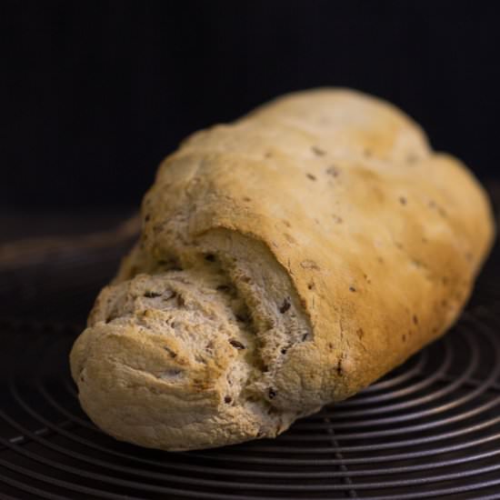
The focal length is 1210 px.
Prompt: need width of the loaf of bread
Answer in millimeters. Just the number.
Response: 117

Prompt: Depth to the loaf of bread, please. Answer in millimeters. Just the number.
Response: 452

